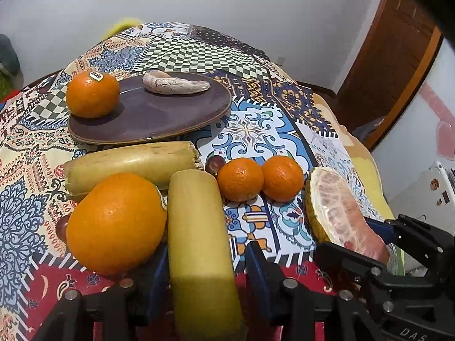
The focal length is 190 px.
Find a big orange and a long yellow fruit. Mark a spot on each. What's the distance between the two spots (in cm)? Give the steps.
Big orange: pixel (115, 228), depth ≈ 8.0 cm
Long yellow fruit: pixel (209, 317), depth ≈ 7.6 cm
Gap across the image ≈ 5.9 cm
Depth gap = 8.0 − 7.6 = 0.4 cm
Total distance = √(gap across the image² + depth gap²) = √(5.9² + 0.4²) = 5.9 cm
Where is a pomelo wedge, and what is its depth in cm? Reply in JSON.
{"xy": [336, 220], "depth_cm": 12.1}
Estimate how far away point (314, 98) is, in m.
0.29
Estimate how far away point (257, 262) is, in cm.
9.4
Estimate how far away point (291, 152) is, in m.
0.18
